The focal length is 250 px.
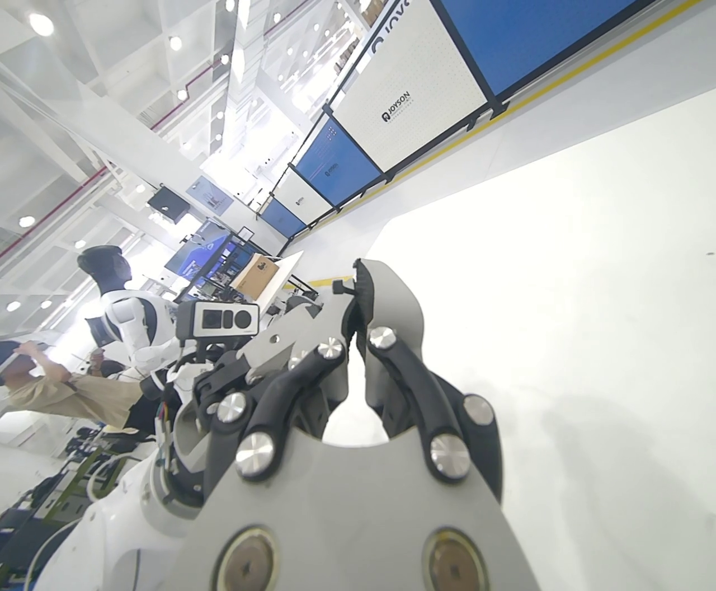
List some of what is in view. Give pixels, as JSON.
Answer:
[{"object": "zip tie", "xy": [338, 287]}]

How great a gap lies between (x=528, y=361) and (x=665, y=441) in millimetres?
95

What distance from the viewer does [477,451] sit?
0.061 m

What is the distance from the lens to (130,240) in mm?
4190

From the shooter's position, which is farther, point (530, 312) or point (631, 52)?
point (631, 52)

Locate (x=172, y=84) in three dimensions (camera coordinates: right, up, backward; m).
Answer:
(-3.138, 2.947, -3.811)

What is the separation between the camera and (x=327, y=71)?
4643 mm

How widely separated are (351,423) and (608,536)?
0.281 meters

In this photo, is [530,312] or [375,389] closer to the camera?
[375,389]

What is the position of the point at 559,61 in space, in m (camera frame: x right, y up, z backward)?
(1.237, 1.458, -1.690)

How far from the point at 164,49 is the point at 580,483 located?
5.601 m

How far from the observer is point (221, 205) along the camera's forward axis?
421.0 cm

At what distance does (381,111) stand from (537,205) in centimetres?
255.8

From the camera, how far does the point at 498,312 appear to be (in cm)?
29.7

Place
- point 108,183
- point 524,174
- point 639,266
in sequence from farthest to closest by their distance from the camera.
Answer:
1. point 108,183
2. point 524,174
3. point 639,266

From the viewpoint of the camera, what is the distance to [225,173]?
15.973ft

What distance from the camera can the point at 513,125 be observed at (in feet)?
6.054

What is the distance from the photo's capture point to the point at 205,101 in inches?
171.60
